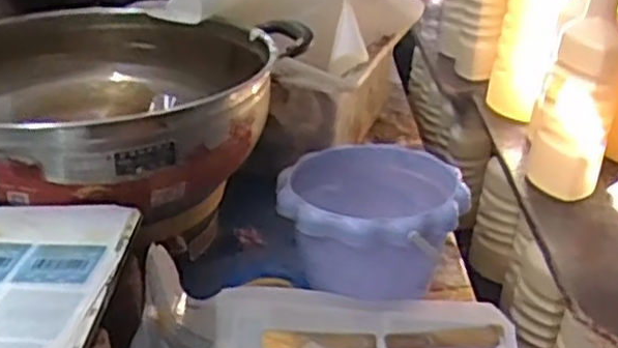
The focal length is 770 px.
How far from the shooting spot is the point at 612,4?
32.30 inches

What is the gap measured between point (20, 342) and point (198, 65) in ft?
1.429

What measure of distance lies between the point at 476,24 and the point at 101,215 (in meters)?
0.871

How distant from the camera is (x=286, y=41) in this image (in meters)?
0.738

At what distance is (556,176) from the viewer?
2.707 ft

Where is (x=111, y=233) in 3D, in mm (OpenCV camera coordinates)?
(-132, 40, 512)

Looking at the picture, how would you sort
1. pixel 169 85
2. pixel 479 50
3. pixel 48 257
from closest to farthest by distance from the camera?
pixel 48 257
pixel 169 85
pixel 479 50

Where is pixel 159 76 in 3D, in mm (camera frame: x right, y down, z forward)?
(-150, -98, 771)

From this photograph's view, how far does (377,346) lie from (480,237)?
0.552 metres

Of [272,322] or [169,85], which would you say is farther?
[169,85]

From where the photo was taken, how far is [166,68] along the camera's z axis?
30.46 inches

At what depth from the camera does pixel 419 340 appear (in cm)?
62.4

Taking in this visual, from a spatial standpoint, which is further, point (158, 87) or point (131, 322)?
point (158, 87)

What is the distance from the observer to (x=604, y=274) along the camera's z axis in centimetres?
68.1

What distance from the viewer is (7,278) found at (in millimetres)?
470

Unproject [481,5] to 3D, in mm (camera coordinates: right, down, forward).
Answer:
(279, -272, 1234)

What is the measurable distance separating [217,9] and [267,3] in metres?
0.092

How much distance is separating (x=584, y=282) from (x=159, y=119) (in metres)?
0.389

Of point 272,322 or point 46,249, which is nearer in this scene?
point 46,249

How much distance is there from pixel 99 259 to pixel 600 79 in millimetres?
509

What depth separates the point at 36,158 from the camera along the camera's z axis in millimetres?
534

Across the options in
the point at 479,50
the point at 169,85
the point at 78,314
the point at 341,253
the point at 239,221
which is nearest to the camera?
the point at 78,314

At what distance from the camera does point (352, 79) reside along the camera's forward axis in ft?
2.684
